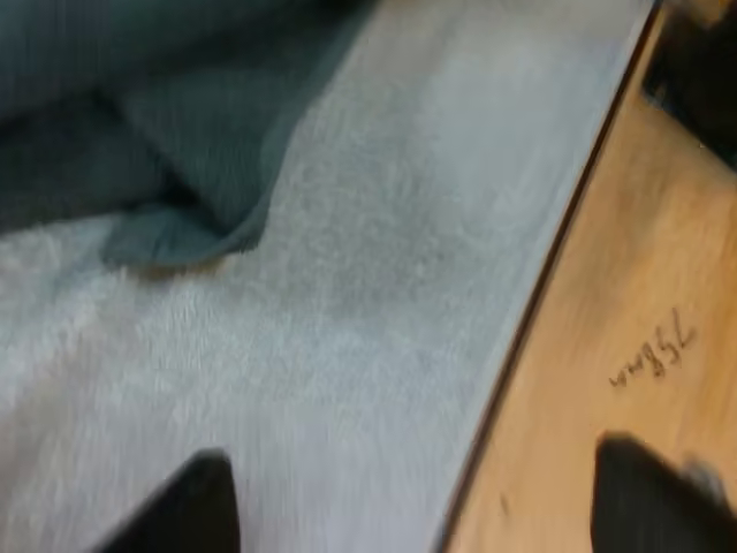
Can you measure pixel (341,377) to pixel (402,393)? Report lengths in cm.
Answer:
approx. 2.7 cm
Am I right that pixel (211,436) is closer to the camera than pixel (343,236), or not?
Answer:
yes
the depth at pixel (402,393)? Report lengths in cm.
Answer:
approx. 28.0 cm
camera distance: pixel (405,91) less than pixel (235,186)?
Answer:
no
